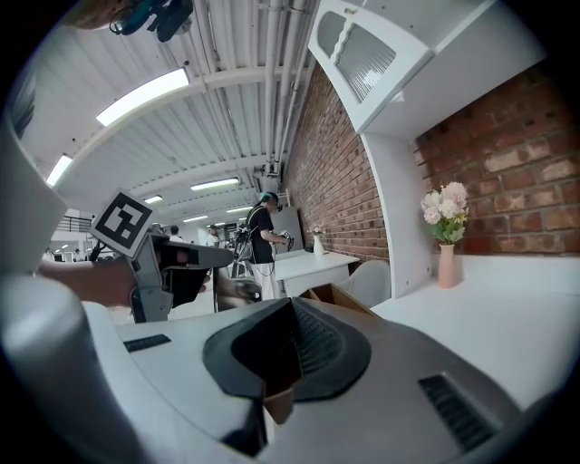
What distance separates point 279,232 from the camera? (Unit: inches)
92.3
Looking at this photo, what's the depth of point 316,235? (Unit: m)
1.312
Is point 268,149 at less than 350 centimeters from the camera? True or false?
True.
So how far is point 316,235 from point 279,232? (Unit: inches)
44.4
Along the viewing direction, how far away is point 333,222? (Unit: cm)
129.7
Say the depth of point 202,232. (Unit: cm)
368.5
